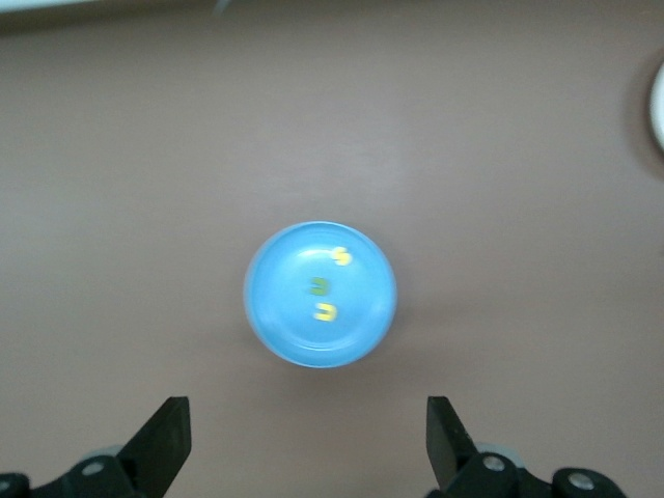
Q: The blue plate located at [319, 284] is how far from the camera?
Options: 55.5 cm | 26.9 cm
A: 55.5 cm
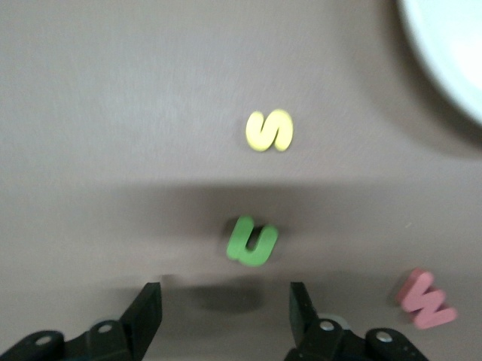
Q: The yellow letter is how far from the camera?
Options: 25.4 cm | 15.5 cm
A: 15.5 cm
